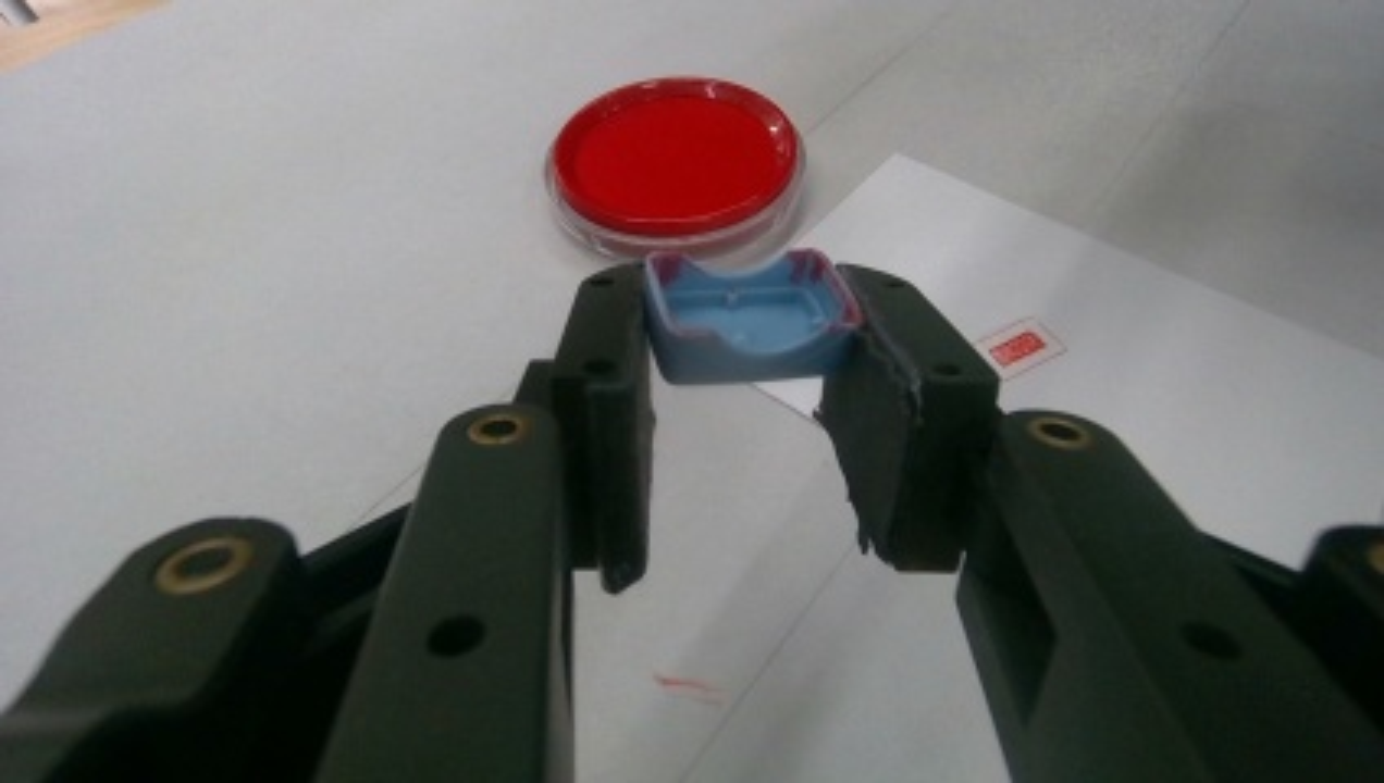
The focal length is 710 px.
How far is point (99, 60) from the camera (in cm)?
29.7
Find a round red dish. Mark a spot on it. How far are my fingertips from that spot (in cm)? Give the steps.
Where the fingertips would meet: pixel (723, 361), depth: about 10.8 cm
Round red dish: pixel (674, 161), depth: about 21.8 cm
Forward = object depth - fingertip depth = 21.8 - 10.8 = 11.0 cm
Right of the fingertips: about -1.0 cm
Down from the fingertips: about -6.6 cm
Straight-line distance = sqrt(forward^2 + right^2 + down^2) = sqrt(11.0^2 + (-1.0)^2 + (-6.6)^2) = 12.9 cm
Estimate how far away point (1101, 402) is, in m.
0.173
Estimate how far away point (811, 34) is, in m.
0.282
